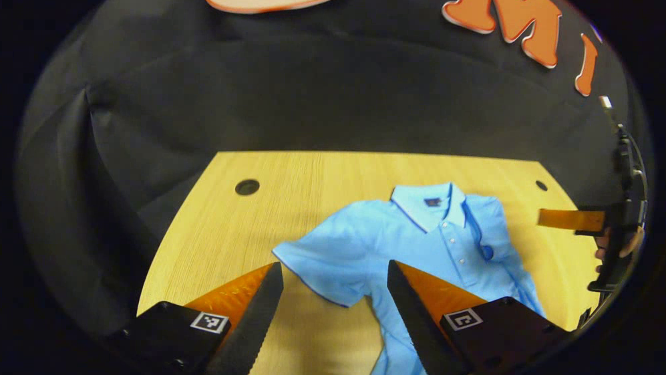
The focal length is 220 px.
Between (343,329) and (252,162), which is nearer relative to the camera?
(343,329)

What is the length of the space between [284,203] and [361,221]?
0.147 metres

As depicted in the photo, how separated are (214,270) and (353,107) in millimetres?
419

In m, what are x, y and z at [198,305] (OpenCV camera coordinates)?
(-0.069, 0.071, 0.078)

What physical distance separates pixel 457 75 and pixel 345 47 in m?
0.229

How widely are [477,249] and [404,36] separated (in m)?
0.444

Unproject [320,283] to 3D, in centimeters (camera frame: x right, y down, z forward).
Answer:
(-1.7, 15.4, 27.4)

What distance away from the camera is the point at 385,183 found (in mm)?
442

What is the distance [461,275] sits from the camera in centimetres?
26.9

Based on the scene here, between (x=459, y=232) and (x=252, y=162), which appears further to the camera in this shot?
(x=252, y=162)

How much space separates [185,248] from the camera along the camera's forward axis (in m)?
0.295

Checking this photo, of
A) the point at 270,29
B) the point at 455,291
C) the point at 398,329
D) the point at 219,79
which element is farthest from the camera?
the point at 219,79

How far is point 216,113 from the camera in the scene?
387 millimetres

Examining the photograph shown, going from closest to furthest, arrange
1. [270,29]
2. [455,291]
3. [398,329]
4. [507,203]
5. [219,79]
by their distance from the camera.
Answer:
[455,291] → [398,329] → [270,29] → [219,79] → [507,203]

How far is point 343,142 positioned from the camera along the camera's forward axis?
485 mm

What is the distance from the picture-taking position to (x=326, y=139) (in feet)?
1.571

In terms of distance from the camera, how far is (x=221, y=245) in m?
0.312

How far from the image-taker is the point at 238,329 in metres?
0.066

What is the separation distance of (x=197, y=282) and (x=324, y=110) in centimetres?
42.5

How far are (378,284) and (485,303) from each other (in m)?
0.225

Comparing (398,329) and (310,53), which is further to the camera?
(310,53)

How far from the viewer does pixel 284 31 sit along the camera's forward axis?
0.260 meters

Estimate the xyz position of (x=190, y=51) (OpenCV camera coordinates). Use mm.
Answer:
(-278, -296, 259)
